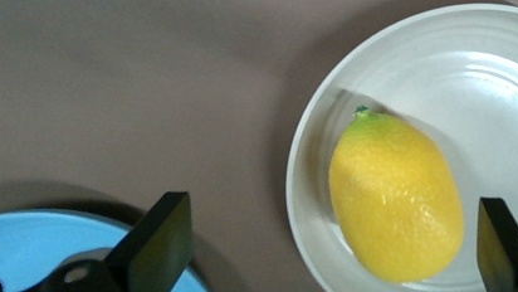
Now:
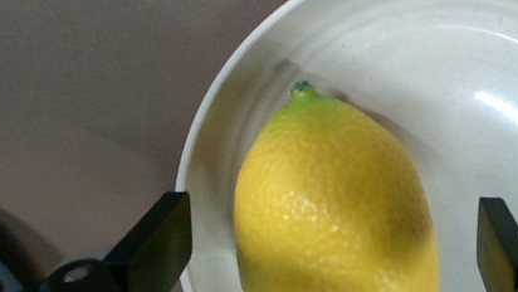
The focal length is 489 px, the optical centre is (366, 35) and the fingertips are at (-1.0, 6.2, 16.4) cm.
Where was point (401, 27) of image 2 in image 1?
[417, 56]
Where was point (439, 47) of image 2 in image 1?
[444, 66]
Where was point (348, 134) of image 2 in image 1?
[399, 138]
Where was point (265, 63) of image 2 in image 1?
[330, 94]
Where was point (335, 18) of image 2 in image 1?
[373, 58]
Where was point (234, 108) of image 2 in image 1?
[313, 126]
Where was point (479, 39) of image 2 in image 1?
[471, 58]
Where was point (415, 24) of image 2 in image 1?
[426, 53]
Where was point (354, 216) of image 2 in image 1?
[412, 189]
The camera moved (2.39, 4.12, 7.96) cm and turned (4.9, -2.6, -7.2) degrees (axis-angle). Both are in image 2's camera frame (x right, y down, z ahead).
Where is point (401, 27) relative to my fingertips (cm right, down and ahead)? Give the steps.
Match in image 1: (417, 56)
Lens distortion: small
Corrected for the turn = (417, 56) rotated by (-4.9, 2.6, 7.2) degrees = (434, 106)
Parallax in y = 106 - 27 = 79 px
Pixels from centre = 106 - 35 = 71 px
Depth = (focal length * move down - pixels from centre * move ahead) / parallax = (489 * 4.12 - 71 * 7.96) / 79 = (2014.68 - 565.16) / 79 = 1449.52 / 79 = 18.3 cm
Right of the camera = (x - centre x) * depth / focal length = (401 - 366) * 18.3 / 489 = 1.3 cm
Down from the camera = (y - centre y) * depth / focal length = (27 - 35) * 18.3 / 489 = -0.3 cm
From the fingertips = (right, down, depth) - fingertips = (1.3, -0.3, 18.3) - (-1.0, 6.2, 16.4) = (2.3, -6.5, 1.9) cm
Between the fingers? no
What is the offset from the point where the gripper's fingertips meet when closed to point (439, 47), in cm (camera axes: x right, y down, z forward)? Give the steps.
Match in image 1: (444, 66)
Lens distortion: small
Corrected for the turn = (444, 66) rotated by (-4.9, 2.6, 7.2) degrees = (461, 120)
Parallax in y = 120 - 47 = 73 px
Pixels from centre = 120 - 35 = 85 px
Depth = (focal length * move down - pixels from centre * move ahead) / parallax = (489 * 4.12 - 85 * 7.96) / 73 = (2014.68 - 676.6) / 73 = 1338.08 / 73 = 18.3 cm
Right of the camera = (x - centre x) * depth / focal length = (439 - 366) * 18.3 / 489 = 2.7 cm
Down from the camera = (y - centre y) * depth / focal length = (47 - 35) * 18.3 / 489 = 0.4 cm
From the fingertips = (right, down, depth) - fingertips = (2.7, 0.4, 18.3) - (-1.0, 6.2, 16.4) = (3.7, -5.8, 1.9) cm
Between the fingers? no
